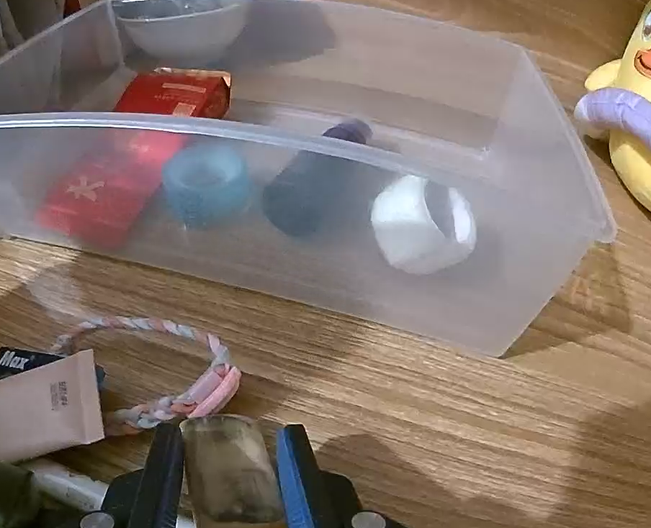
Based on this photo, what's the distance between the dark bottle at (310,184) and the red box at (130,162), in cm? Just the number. 5.8
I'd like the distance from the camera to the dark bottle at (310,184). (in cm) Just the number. 12.4
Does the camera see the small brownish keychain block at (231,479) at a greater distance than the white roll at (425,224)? No
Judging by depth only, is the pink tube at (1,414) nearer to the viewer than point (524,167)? Yes
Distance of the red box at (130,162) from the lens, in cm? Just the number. 13.0
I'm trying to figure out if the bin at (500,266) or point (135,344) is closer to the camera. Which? bin at (500,266)
